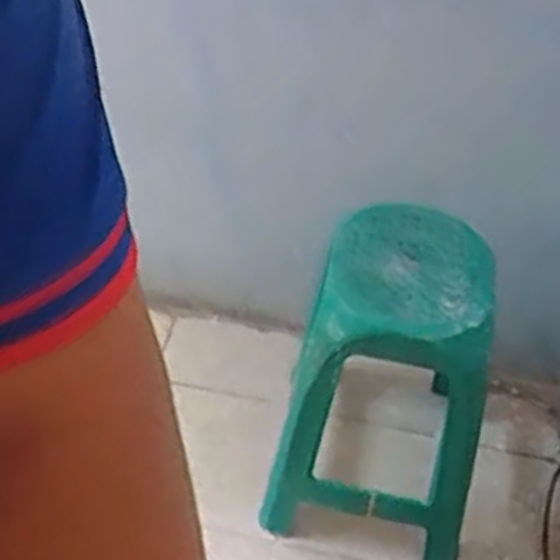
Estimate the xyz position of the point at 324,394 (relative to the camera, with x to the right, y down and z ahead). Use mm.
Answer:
(66, 168, 1410)

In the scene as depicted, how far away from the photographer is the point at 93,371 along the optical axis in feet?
1.032

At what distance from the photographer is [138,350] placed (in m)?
0.327

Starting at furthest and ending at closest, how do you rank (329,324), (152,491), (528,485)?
(528,485), (329,324), (152,491)

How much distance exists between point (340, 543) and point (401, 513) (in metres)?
0.118

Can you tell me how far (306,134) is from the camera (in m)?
1.857

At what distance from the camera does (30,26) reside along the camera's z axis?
270mm

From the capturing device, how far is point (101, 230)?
0.299m

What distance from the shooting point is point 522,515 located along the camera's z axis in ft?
5.312

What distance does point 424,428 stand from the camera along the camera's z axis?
1714mm

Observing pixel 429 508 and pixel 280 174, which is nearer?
pixel 429 508

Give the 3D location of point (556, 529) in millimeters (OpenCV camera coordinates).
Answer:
(451, 407, 1574)

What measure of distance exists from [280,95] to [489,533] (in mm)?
886

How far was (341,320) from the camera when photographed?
1.399 metres

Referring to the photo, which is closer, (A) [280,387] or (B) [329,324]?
(B) [329,324]

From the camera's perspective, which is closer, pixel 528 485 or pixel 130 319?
pixel 130 319

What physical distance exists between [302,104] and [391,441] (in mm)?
662

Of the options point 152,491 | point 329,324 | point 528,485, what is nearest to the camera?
point 152,491

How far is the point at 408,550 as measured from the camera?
1506mm

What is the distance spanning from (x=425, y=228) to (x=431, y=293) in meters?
0.129

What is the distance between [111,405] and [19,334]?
39mm

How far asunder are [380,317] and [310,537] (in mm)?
410

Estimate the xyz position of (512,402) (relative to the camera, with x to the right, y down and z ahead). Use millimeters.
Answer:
(437, 231, 1804)
